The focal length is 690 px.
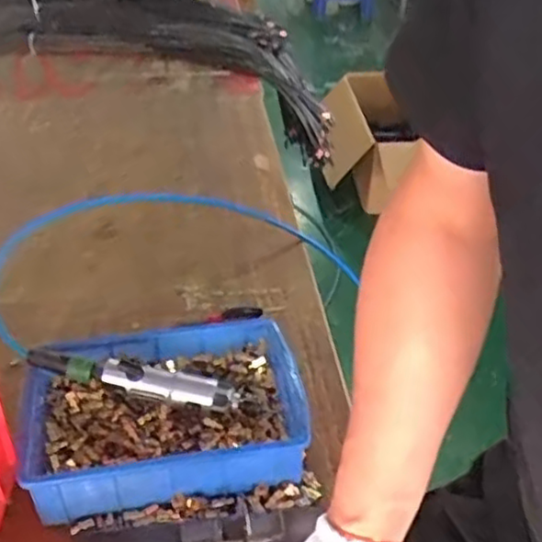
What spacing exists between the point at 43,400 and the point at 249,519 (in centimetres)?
28.1

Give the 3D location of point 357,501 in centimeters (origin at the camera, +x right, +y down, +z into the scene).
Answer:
(5.9, 15.6, 46.1)

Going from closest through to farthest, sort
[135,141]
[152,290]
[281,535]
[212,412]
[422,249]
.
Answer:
[422,249], [281,535], [212,412], [152,290], [135,141]

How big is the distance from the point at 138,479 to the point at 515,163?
0.48m

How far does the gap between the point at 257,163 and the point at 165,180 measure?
18.9 cm

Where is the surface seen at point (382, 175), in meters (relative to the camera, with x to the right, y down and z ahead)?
(0.394, -0.335, 2.468)

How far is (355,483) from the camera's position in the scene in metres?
0.47

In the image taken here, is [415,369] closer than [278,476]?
Yes

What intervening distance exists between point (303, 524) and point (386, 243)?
331 mm

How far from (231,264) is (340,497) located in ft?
2.11

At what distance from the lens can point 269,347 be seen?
81.6 cm

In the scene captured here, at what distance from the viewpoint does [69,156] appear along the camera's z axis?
4.532 ft

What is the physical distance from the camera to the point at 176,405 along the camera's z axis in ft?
2.53

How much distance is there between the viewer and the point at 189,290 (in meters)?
1.01

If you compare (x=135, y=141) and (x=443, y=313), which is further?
(x=135, y=141)

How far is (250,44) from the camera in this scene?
6.418 ft

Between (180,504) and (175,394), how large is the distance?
0.384ft

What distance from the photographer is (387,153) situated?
98.37 inches

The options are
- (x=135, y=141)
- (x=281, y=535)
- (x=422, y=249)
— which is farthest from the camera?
(x=135, y=141)

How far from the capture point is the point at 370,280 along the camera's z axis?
1.633 feet

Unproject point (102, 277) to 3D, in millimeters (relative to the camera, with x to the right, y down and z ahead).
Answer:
(-265, 11, 1073)

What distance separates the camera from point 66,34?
1997 millimetres
